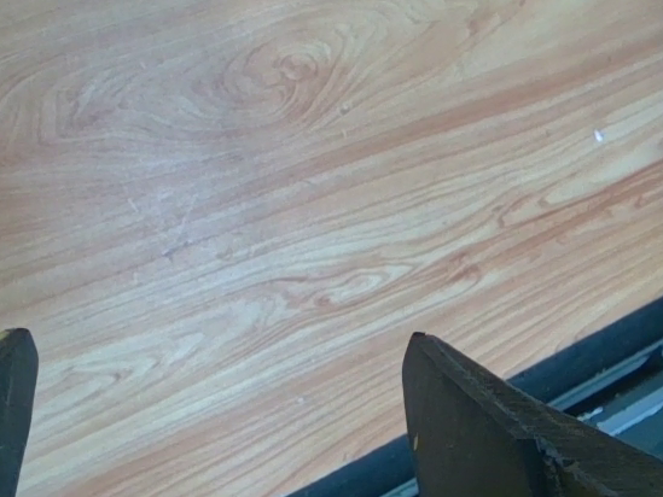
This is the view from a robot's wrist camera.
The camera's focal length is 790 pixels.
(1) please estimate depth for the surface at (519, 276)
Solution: 37.0 cm
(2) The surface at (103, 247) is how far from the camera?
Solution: 26.8 cm
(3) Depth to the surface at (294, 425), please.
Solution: 32.2 cm
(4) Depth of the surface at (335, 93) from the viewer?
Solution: 30.5 cm
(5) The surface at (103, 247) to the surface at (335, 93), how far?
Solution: 10.7 cm
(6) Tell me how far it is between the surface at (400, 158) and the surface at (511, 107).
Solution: 6.0 cm
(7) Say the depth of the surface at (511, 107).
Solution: 35.0 cm
